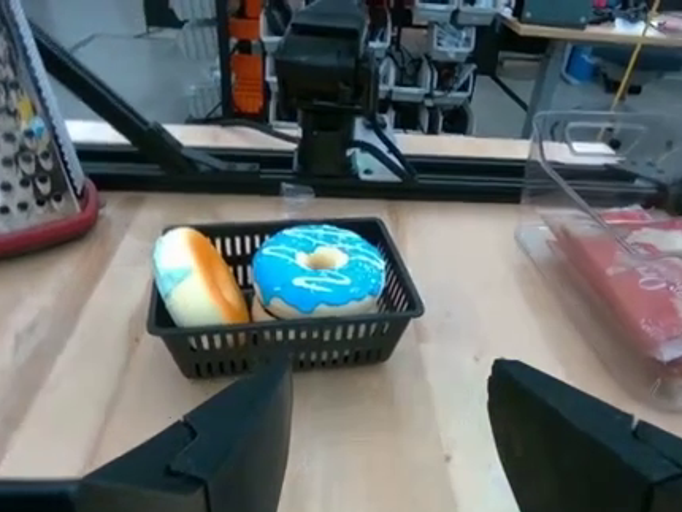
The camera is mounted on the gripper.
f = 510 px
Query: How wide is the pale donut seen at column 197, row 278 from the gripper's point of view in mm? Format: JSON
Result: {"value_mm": 43}
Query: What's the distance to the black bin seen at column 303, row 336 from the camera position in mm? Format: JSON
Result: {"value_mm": 290}
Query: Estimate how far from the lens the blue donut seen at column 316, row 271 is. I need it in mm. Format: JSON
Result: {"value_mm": 306}
